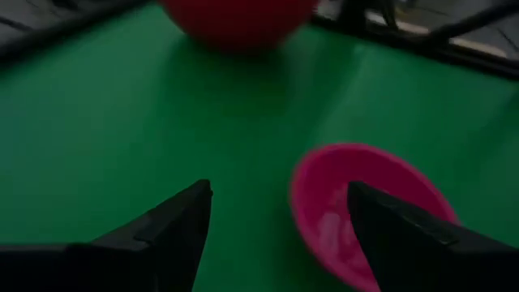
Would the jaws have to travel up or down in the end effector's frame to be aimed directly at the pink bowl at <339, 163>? down
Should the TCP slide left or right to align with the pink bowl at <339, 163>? right
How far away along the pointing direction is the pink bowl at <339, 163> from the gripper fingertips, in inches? 4.5 in
